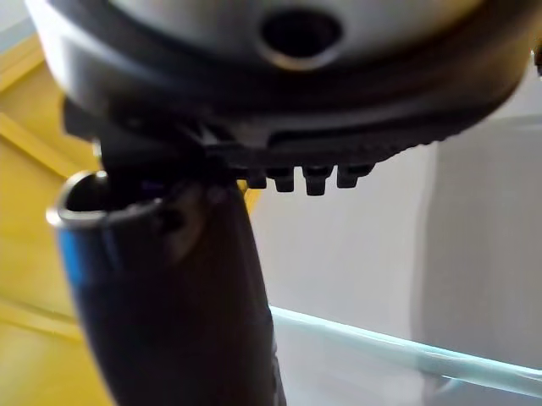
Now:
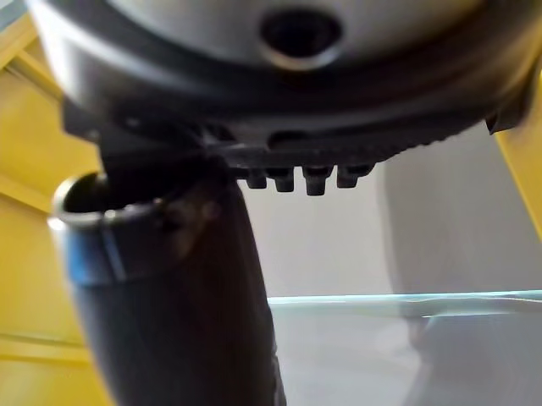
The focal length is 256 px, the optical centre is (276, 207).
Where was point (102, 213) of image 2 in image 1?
on the gripper
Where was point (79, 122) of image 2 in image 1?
on the gripper
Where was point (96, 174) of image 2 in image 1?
on the gripper
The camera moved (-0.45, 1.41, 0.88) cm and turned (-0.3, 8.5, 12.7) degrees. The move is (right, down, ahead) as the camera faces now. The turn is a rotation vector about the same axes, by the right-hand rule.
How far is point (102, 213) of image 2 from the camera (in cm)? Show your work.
Same point in image 1: it moves with the camera, so can't triangulate
Depth ≈ 5.2 cm
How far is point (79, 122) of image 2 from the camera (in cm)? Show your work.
Same point in image 1: it moves with the camera, so can't triangulate
Depth ≈ 5.2 cm
